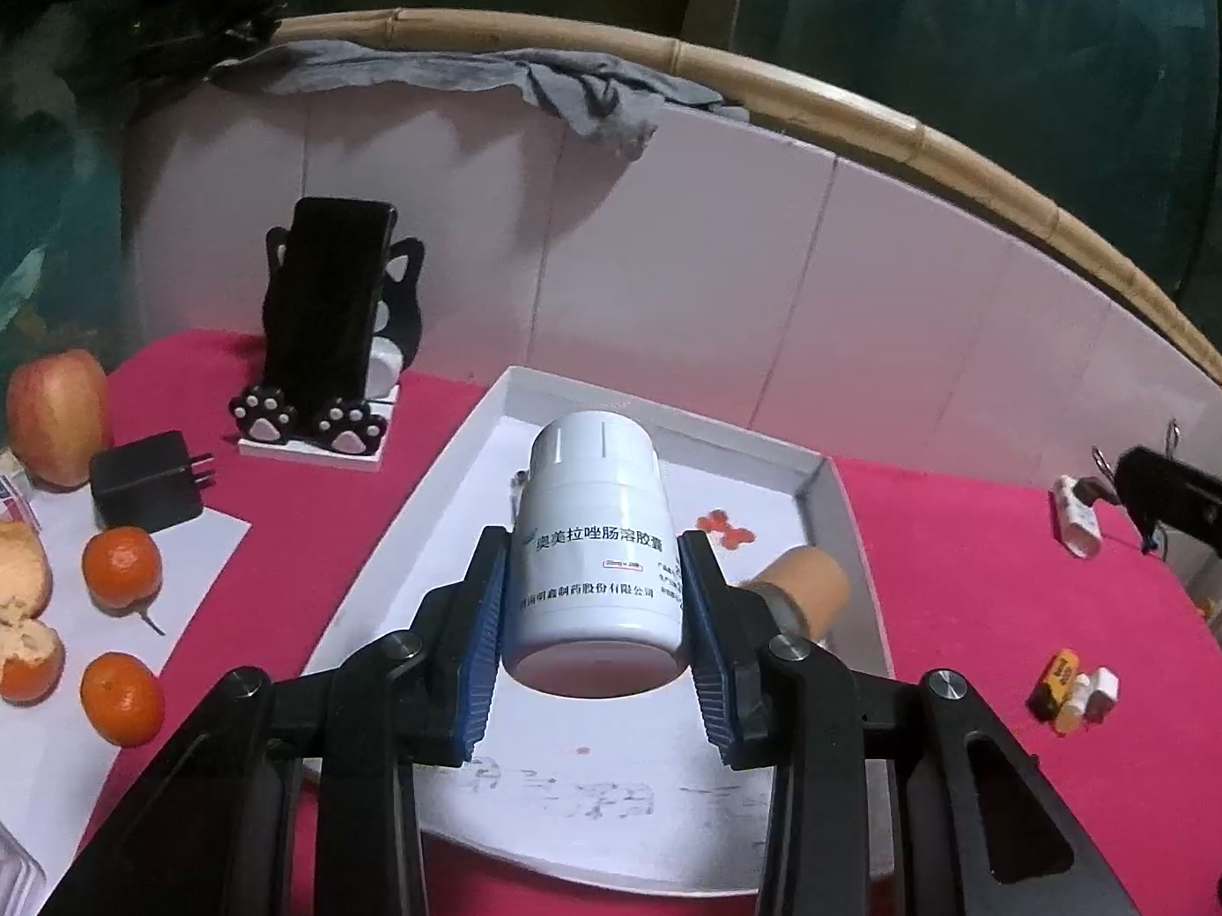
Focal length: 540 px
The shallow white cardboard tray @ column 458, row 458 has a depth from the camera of 32.1 cm.
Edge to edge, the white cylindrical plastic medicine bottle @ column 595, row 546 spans 3.2 cm.
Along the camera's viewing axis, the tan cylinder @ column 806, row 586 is 24.9 cm out.
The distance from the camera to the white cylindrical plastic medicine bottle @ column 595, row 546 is 9.6 cm.
